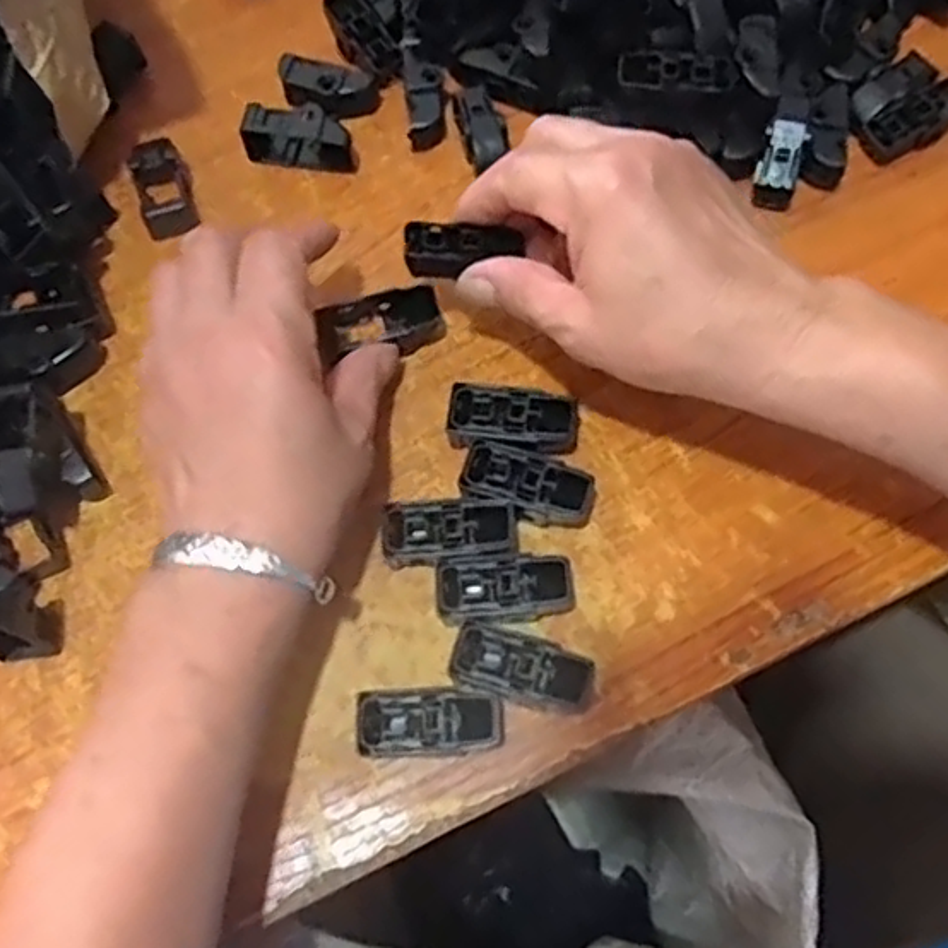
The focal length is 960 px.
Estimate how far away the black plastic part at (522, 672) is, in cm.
34.7
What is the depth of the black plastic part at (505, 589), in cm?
35.6
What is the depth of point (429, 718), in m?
0.334
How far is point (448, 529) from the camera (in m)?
0.354
